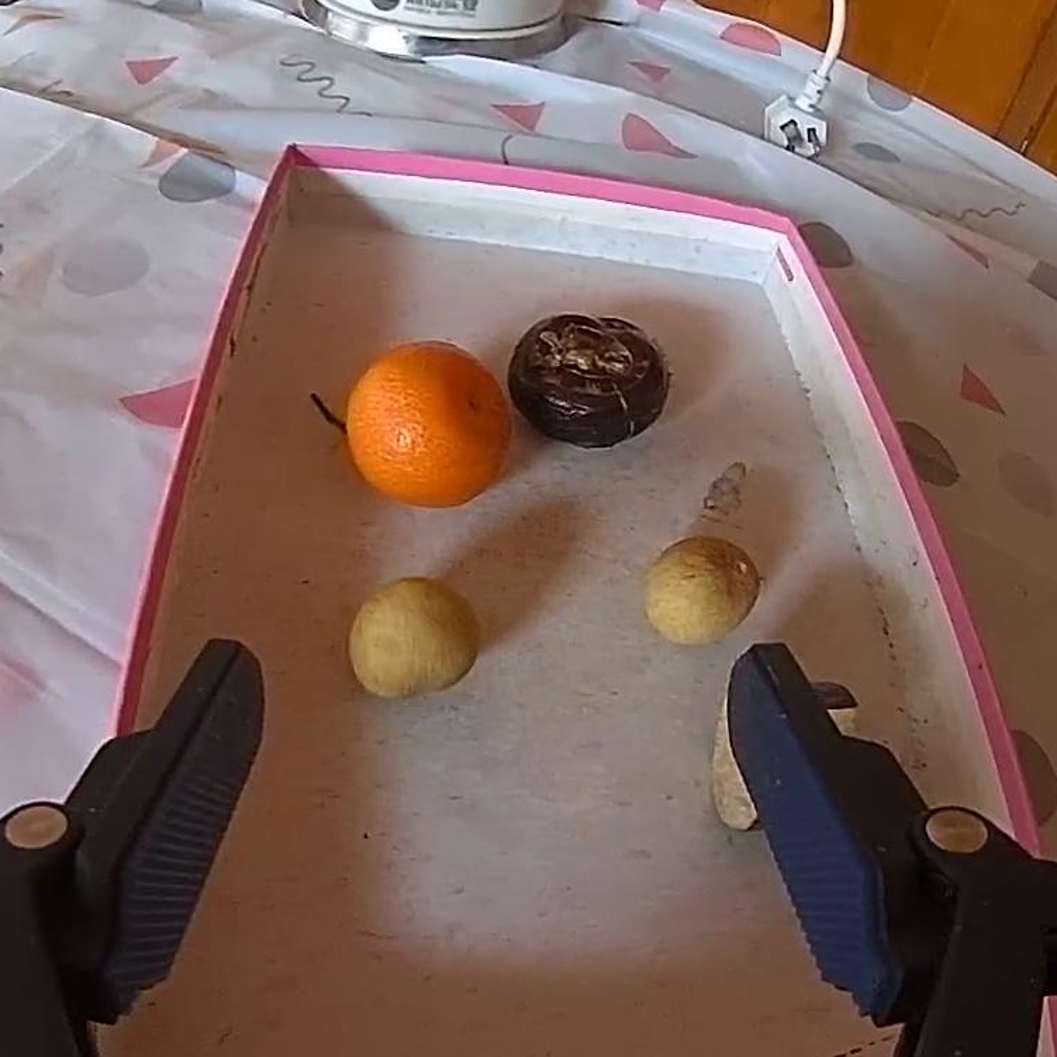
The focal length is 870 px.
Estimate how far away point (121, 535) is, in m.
0.198
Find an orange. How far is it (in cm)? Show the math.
Location: (425, 418)
Edge pixels: (345, 424), (510, 424)
Span in the image = 510 - 345 = 165 px
True span: about 3.9 cm
Distance = focal length * true span / span in the image = 870 * 3.9 / 165 = 20.6 cm
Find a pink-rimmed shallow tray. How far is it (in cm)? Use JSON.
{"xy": [487, 997], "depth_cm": 14.0}
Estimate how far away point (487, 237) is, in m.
0.303
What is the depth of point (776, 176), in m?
0.364
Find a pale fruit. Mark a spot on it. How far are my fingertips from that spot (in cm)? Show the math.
Where the fingertips would meet: at (491, 650), depth: about 13.1 cm
Pale fruit: at (417, 635), depth: about 16.9 cm
Forward = object depth - fingertip depth = 16.9 - 13.1 = 3.8 cm
Right of the fingertips: about -1.5 cm
Down from the fingertips: about 0.7 cm
Total distance = sqrt(forward^2 + right^2 + down^2) = sqrt(3.8^2 + (-1.5)^2 + 0.7^2) = 4.1 cm
